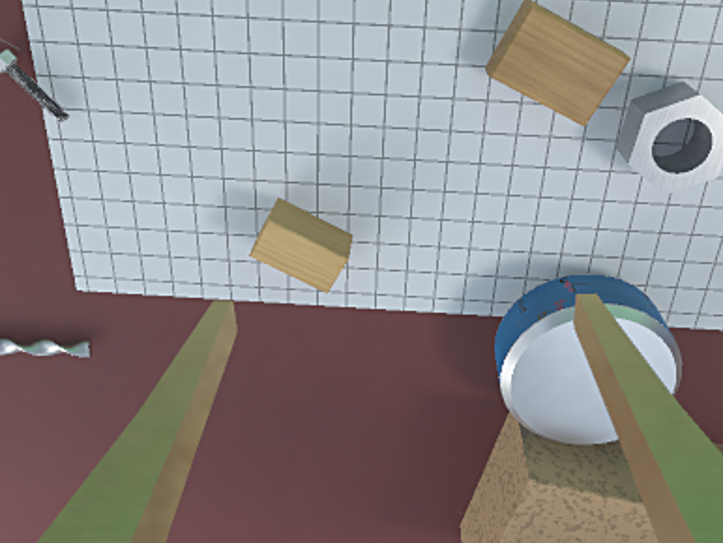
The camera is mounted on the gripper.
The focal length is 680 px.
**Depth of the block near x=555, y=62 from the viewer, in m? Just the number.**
0.263

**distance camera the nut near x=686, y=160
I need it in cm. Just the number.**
28.5

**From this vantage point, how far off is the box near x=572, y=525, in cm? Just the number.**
34.0

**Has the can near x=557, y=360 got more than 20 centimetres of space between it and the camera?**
yes

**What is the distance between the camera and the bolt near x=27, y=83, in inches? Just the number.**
11.5

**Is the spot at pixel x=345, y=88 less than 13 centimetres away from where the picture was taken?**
no

